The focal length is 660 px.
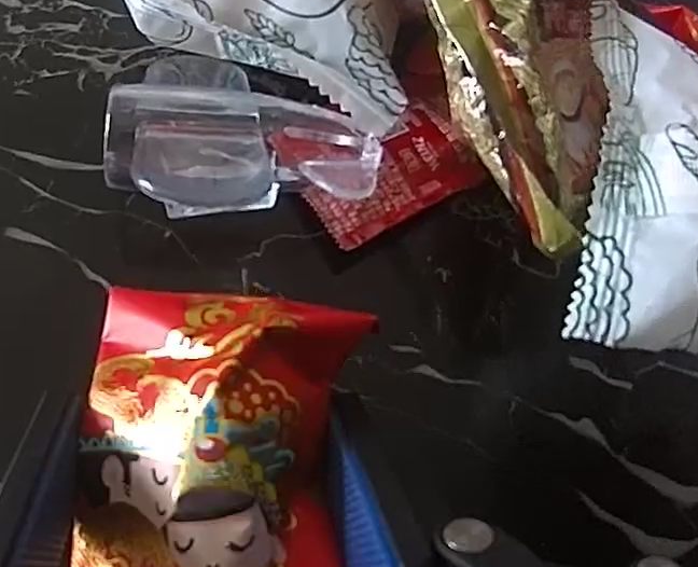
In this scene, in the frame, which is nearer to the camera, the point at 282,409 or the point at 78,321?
the point at 282,409

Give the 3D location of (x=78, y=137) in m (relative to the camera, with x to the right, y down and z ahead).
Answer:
(-0.067, -0.036, 0.151)

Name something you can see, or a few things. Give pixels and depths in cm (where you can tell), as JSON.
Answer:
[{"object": "gold cereal bag", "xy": [505, 38], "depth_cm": 13.1}, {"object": "small red sachet", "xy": [387, 189], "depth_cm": 15.5}, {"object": "clear plastic tray", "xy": [214, 156]}, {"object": "red cartoon snack packet", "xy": [214, 491], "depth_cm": 9.5}]

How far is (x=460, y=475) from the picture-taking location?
13.5 cm

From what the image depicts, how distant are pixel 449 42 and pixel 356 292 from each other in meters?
0.059

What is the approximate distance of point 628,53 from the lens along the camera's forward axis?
0.357ft

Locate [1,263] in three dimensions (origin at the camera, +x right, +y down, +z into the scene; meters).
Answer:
(-0.077, -0.004, 0.133)

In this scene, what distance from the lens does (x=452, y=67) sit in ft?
0.454

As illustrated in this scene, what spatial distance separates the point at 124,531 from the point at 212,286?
60 mm

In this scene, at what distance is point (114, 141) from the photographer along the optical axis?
4.74 inches

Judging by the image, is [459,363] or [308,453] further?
[459,363]

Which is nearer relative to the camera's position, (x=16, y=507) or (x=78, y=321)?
(x=16, y=507)

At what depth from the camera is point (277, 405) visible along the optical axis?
10.7 centimetres

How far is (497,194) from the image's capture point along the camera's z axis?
168 millimetres

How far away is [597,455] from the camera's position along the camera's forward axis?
143 mm

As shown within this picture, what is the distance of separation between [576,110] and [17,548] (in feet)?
0.447

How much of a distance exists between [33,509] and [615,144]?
0.115 metres

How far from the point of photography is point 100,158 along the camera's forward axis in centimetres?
15.0
